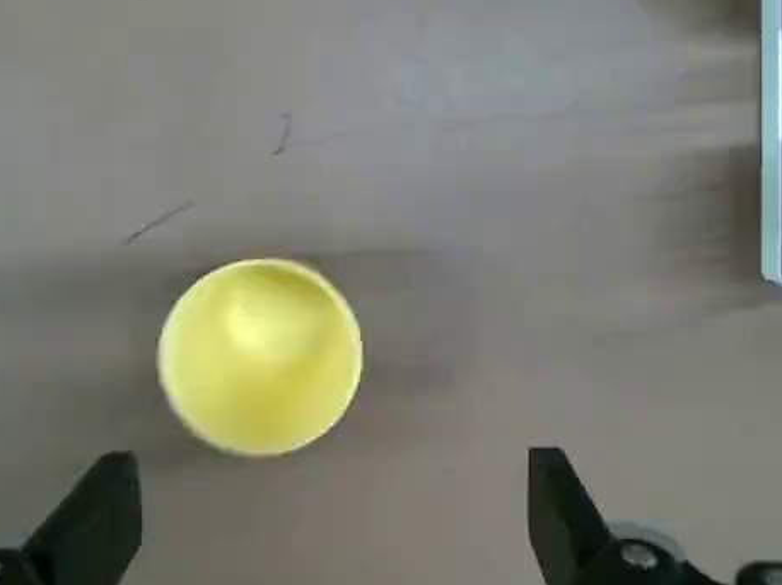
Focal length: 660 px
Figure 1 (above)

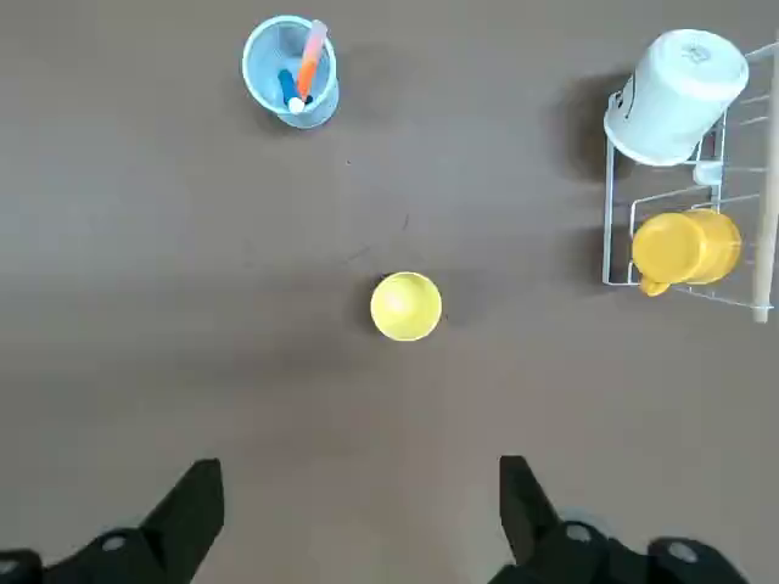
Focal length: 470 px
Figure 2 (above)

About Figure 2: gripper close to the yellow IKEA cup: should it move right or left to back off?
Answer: Left
